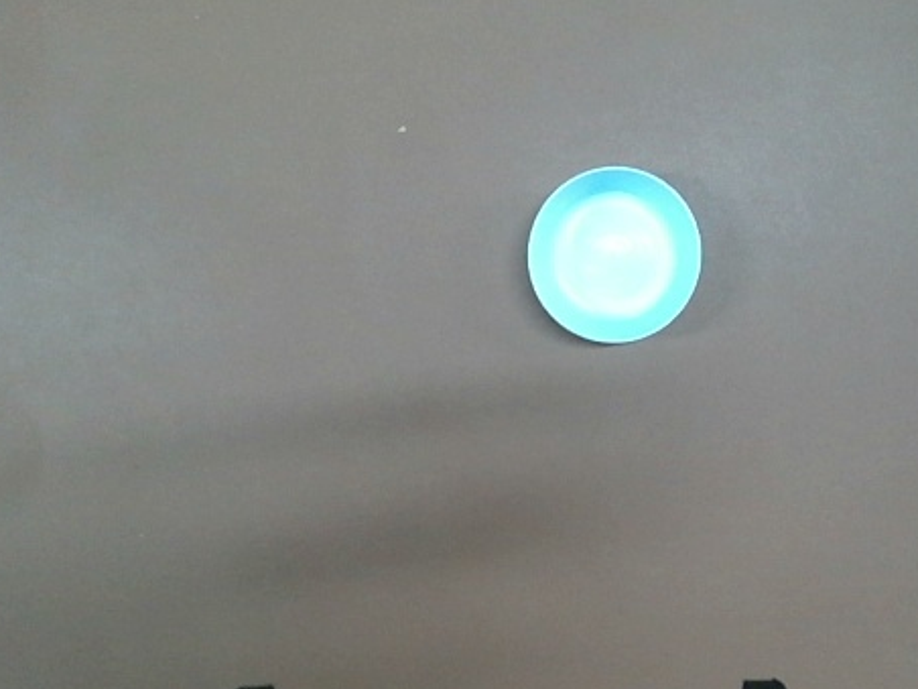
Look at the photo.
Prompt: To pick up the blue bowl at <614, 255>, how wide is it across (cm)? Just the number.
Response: 12.6

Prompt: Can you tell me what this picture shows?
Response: A round, light blue dish sits on a plain grey surface, with small dark tips just visible at the bottom edge of the photo.

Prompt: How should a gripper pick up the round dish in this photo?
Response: Pinch it gently by the rim, with one finger inside and one outside, and keep it level as you lift.

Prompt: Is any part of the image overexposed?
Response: Yes, the middle of the dish.

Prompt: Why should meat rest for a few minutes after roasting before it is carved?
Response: Resting helps the meat hold on to its juices, so less runs out when it is cut.

